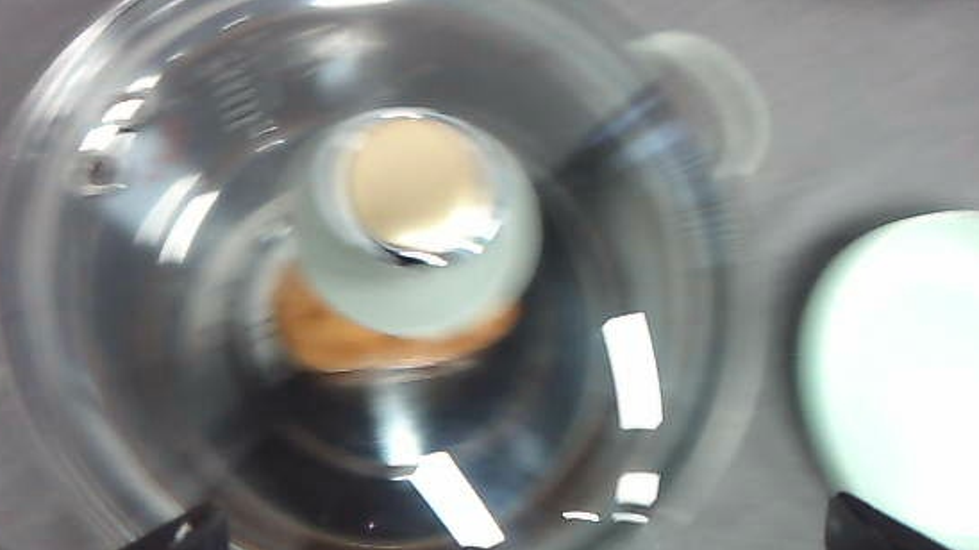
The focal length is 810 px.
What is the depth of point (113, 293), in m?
0.273
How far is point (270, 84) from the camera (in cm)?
29.0
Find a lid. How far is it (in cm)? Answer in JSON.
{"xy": [367, 258], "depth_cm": 22.0}
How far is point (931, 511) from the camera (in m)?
0.427
